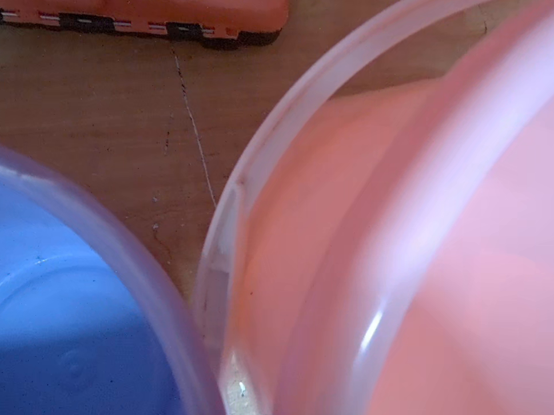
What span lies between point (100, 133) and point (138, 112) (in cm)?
3.0

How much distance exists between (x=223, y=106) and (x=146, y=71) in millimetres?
62

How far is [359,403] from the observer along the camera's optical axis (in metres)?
0.063

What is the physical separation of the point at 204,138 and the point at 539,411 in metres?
0.259

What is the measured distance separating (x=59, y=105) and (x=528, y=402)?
0.336m

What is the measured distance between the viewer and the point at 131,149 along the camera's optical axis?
11.44 inches

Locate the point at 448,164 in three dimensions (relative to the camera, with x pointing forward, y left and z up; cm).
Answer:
(6.0, -2.7, 0.6)

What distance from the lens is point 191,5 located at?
25.4cm

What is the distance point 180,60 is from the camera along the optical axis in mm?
303

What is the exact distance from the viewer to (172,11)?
25.9cm

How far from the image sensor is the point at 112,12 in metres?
0.259

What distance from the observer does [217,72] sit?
12.03 inches

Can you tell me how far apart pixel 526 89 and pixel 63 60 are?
31.3cm

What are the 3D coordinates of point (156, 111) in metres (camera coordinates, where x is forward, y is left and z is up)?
(0.296, 0.089, 0.066)

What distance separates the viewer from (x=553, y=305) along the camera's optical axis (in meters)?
0.168

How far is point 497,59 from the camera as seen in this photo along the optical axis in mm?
61

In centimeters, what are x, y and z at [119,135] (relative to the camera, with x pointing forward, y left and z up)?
(29.1, 11.3, 4.9)
